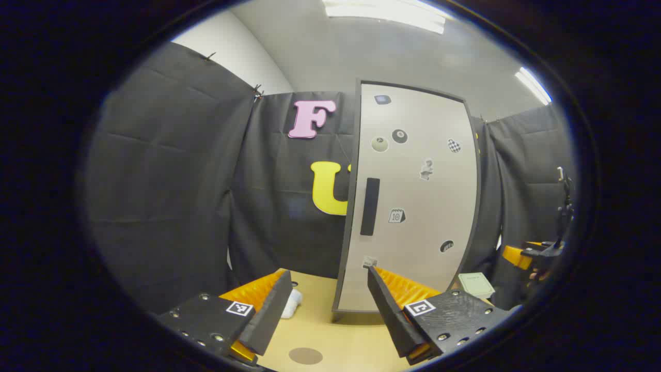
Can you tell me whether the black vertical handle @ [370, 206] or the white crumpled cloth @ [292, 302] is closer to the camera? black vertical handle
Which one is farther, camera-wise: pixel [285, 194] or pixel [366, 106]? pixel [285, 194]
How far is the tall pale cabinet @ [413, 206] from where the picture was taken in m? 0.358
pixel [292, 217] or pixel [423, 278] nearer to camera pixel [423, 278]
